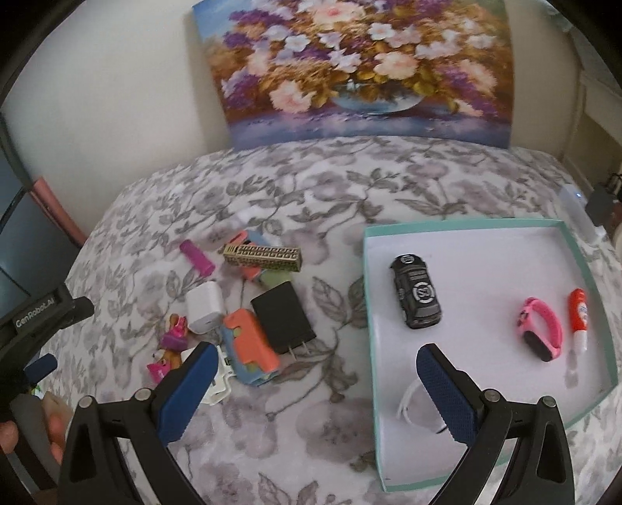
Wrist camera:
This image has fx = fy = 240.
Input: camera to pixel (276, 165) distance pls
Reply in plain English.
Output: I'd say 38.7 centimetres.
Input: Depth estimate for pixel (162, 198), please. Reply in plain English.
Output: Approximately 43.4 centimetres.
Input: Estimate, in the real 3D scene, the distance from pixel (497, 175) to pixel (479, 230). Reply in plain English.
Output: Somewhere around 17.3 centimetres.
